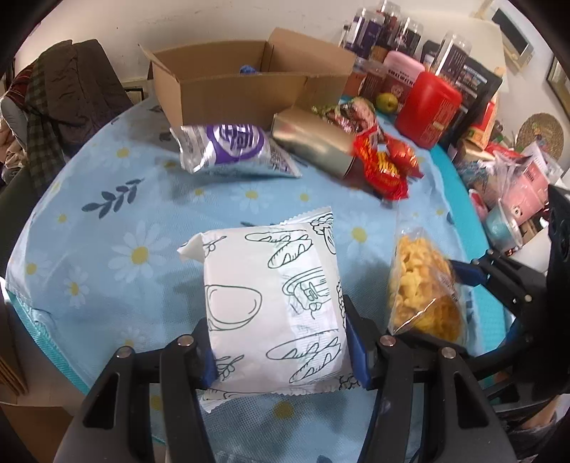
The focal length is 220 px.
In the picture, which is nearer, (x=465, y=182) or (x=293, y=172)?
(x=293, y=172)

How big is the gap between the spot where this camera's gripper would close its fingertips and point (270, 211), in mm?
82

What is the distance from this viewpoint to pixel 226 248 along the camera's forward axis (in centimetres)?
8.8

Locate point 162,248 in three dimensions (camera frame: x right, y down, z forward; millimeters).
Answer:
(-92, 6, 148)

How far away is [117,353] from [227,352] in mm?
47

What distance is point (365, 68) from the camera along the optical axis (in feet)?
1.07

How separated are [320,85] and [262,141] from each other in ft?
0.43

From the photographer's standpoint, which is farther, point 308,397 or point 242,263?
point 308,397

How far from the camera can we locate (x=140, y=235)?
5.84 inches

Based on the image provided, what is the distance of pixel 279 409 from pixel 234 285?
92 millimetres

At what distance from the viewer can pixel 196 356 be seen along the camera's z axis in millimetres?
68

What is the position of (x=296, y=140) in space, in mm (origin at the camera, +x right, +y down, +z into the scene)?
(14, -111, 223)

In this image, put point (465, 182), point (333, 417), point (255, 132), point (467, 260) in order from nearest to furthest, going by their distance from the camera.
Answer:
point (333, 417)
point (255, 132)
point (467, 260)
point (465, 182)

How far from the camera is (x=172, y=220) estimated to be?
0.530ft

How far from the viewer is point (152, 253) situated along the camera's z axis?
0.473 ft

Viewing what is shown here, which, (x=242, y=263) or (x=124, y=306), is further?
(x=124, y=306)

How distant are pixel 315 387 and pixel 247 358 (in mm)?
41

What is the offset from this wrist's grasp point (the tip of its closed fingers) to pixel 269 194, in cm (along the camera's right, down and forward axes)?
(-1.3, -7.7, 6.5)

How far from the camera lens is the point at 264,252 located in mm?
92

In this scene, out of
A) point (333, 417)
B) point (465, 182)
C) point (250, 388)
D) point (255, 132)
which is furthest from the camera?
point (465, 182)

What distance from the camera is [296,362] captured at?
2.90 inches

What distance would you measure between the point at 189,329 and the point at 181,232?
0.07 meters

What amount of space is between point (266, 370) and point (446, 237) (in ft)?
0.83

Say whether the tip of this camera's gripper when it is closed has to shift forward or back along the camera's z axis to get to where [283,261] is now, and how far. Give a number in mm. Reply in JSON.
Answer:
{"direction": "back", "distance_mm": 39}

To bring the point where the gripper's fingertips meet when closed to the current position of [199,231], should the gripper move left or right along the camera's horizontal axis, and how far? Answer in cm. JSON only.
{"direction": "left", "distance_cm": 6.6}

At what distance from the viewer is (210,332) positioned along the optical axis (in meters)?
0.07

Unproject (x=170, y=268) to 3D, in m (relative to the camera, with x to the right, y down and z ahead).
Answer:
(-0.082, 0.020, 0.142)
